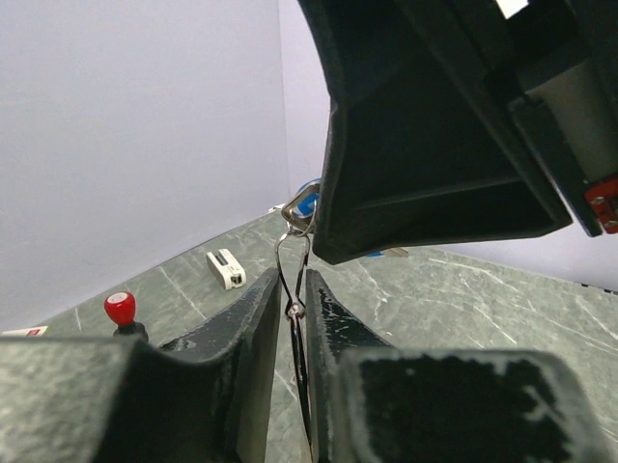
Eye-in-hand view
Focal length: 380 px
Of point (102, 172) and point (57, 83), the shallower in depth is point (57, 83).
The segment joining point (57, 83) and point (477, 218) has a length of 24 in.
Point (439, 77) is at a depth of 3 in.
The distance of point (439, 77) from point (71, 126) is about 24 in.
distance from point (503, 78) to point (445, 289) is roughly 22 in
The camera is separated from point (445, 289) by 23 in.
